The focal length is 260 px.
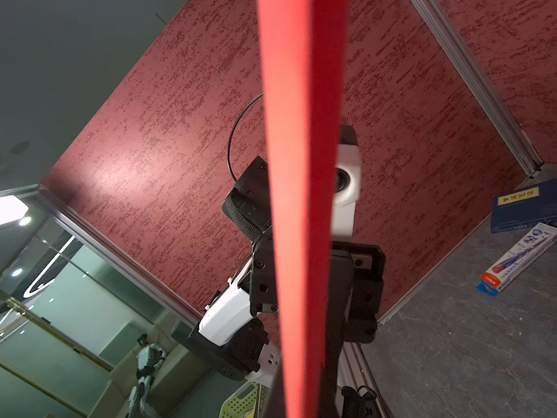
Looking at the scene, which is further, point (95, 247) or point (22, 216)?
point (95, 247)

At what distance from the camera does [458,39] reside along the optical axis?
2.077ft

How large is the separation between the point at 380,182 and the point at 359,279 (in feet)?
2.00

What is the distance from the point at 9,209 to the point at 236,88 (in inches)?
21.43

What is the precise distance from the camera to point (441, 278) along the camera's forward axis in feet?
2.31

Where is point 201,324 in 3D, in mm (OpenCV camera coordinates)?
(-124, 176, 445)

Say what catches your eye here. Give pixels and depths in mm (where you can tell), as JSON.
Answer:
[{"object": "packaged pen", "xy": [520, 258], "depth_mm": 551}, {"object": "paper", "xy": [301, 136]}]

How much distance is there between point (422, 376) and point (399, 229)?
1.184ft

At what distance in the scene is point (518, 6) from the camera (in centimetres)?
46.7

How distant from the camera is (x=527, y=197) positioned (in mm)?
636

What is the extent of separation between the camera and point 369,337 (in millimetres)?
196

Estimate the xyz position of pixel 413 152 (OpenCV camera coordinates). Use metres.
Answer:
(0.389, -0.151, 0.723)

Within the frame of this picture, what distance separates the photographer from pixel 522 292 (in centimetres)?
51.9

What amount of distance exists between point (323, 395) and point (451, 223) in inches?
34.87

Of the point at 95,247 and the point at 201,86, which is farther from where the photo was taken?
the point at 95,247

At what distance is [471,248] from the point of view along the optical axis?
0.69 meters

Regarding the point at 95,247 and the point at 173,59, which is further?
the point at 95,247

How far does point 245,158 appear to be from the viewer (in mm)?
714
